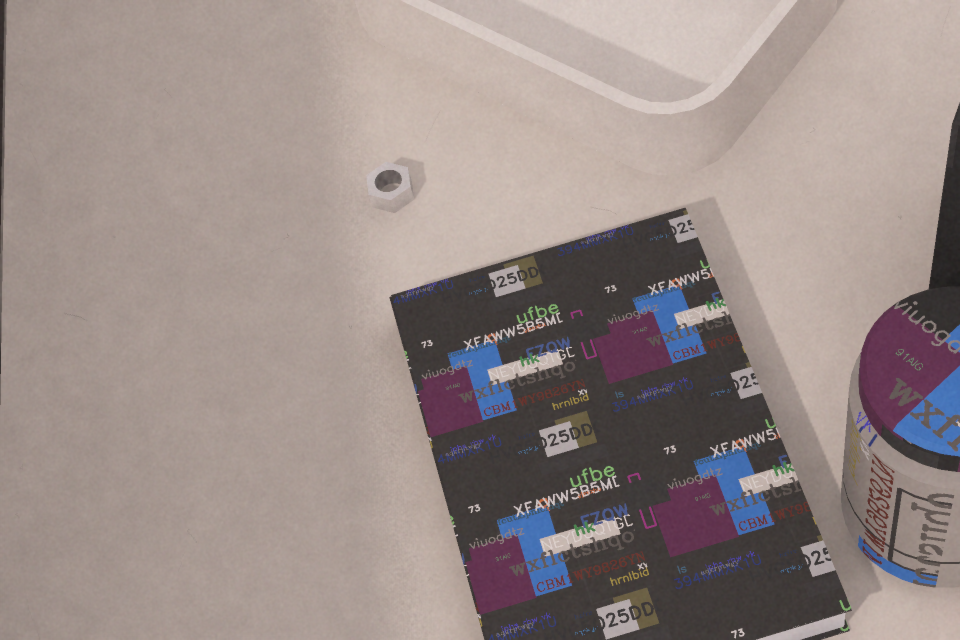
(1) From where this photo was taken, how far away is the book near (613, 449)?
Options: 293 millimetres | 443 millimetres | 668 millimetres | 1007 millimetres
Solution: 668 millimetres
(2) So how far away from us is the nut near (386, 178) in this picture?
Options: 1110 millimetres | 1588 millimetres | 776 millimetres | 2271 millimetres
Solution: 776 millimetres
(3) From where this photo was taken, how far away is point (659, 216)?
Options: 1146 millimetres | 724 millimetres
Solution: 724 millimetres
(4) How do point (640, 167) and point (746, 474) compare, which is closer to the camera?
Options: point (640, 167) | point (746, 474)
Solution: point (746, 474)
